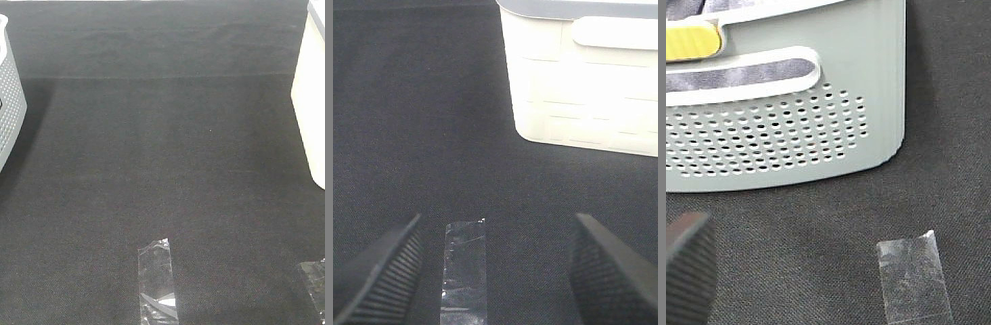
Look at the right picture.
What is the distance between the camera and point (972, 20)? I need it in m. 0.532 m.
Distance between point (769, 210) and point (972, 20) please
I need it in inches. 11.6 in.
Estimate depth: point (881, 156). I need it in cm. 42.5 cm.
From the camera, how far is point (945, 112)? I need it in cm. 46.5 cm.
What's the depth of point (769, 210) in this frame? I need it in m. 0.432 m.
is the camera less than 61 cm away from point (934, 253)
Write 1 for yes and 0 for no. 1
